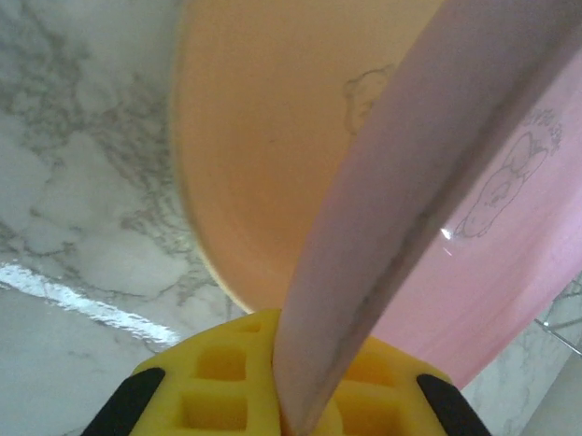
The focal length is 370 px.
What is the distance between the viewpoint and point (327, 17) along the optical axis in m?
0.141

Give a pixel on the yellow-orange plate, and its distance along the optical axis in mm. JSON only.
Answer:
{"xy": [253, 135], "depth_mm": 141}

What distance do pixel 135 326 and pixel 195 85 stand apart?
0.303ft

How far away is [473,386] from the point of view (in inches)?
15.78

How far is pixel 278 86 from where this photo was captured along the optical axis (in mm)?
140

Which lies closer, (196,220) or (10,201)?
(10,201)

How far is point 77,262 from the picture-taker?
0.392 feet

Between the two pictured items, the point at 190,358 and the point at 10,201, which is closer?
the point at 190,358

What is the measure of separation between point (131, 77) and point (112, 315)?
0.273ft

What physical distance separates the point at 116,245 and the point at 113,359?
48 millimetres

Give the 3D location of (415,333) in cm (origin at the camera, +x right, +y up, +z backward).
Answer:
(5.1, -4.8, -15.1)

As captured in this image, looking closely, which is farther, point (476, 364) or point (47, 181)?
point (476, 364)

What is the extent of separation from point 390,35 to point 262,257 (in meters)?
0.114

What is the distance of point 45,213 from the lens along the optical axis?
109mm

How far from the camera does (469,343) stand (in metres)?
0.173

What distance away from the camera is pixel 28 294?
114 millimetres

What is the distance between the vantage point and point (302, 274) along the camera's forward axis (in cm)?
6.5

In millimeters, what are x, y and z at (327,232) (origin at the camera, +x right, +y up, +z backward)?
(6, -2, -61)
